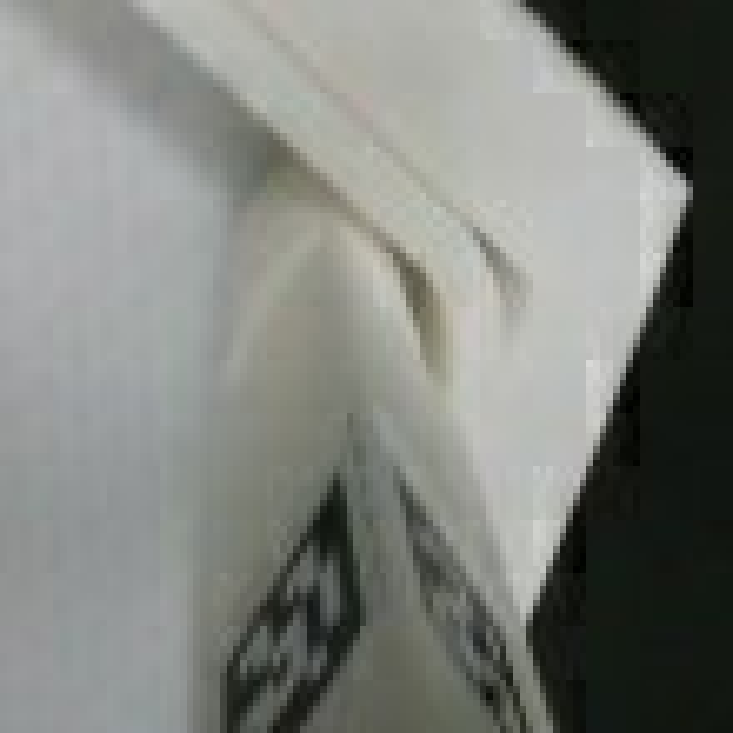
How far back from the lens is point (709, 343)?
roughly 21.5 centimeters
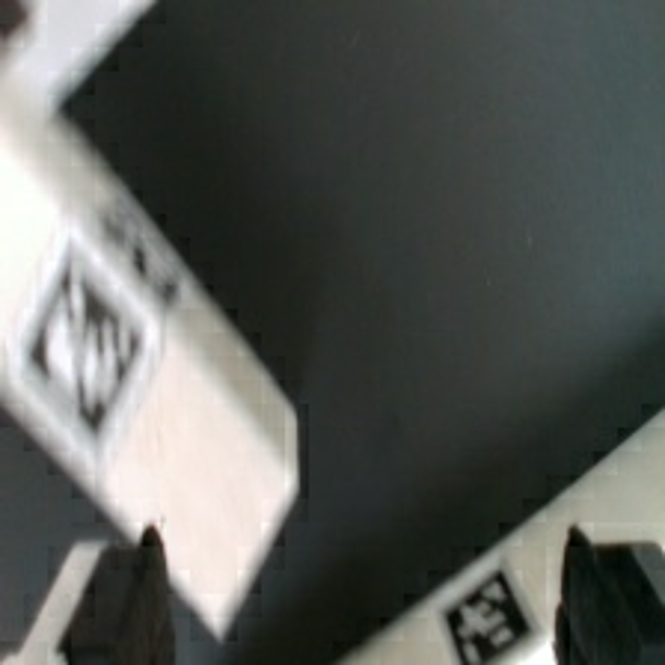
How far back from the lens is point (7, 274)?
roughly 10.3 centimeters
